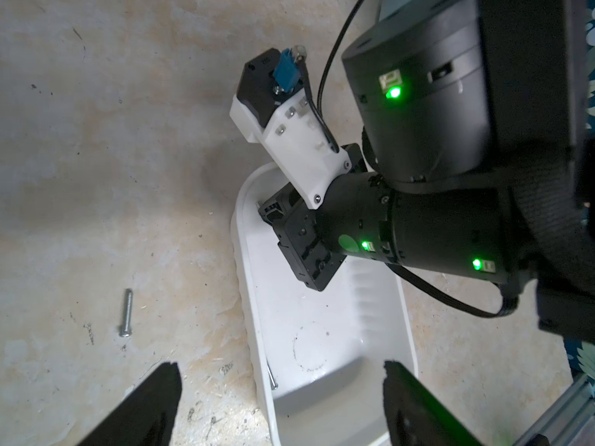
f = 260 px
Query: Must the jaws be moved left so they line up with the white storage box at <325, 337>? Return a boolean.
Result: false
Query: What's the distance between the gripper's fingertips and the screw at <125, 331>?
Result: 181 mm
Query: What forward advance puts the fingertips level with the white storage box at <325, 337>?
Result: 144 mm
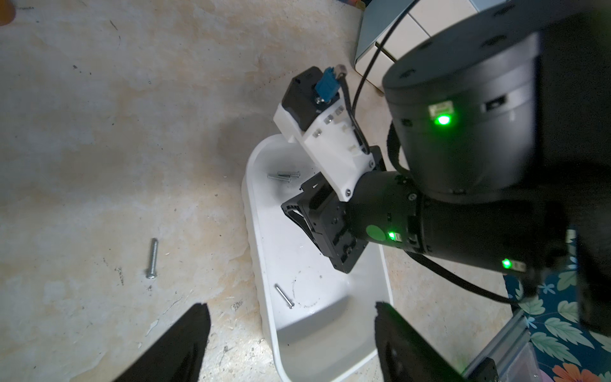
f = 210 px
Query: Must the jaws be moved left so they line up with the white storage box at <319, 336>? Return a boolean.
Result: false
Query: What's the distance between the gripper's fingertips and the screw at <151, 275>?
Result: 181 mm
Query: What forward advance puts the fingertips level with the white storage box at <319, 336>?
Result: 99 mm
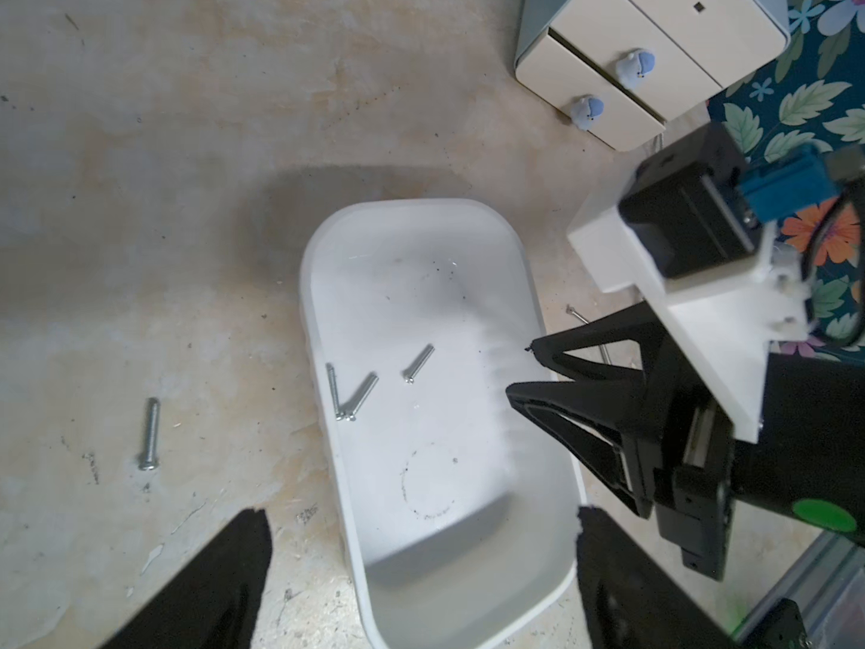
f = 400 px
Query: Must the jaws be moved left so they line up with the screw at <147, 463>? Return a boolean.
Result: true
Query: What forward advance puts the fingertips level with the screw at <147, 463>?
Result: 92 mm
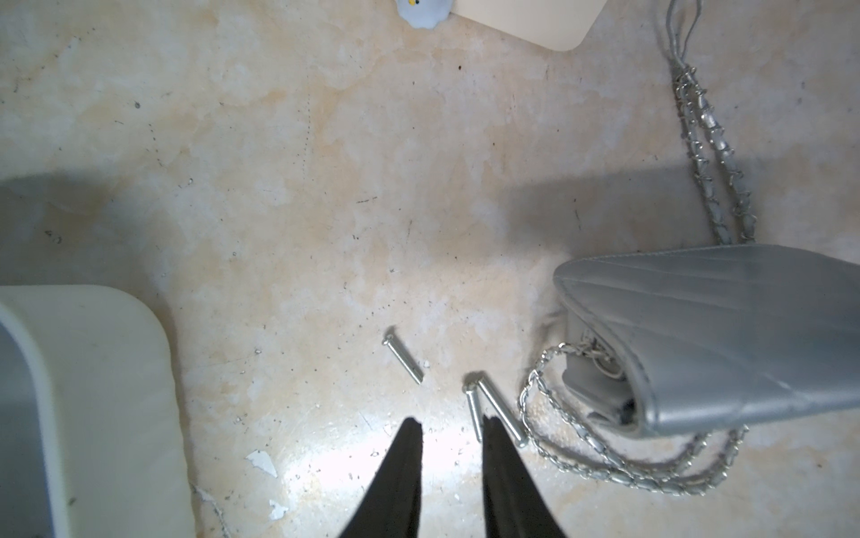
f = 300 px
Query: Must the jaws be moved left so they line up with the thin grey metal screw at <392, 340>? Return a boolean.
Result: true
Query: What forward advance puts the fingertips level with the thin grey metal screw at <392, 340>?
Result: 79 mm
